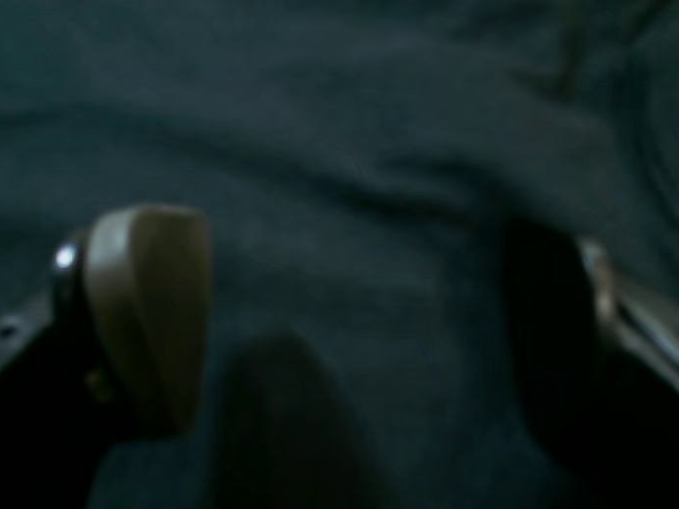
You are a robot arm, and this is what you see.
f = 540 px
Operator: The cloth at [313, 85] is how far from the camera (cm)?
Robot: It's roughly 14.6 cm from the lens.
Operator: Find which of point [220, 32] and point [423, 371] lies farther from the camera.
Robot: Farther: point [220, 32]
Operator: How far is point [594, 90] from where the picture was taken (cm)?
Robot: 12.9 cm from the camera.
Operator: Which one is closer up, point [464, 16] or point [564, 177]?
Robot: Point [564, 177] is nearer the lens.
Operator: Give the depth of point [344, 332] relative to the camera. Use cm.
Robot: Depth: 11.8 cm.
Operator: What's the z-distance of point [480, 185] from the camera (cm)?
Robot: It's 12.2 cm away.
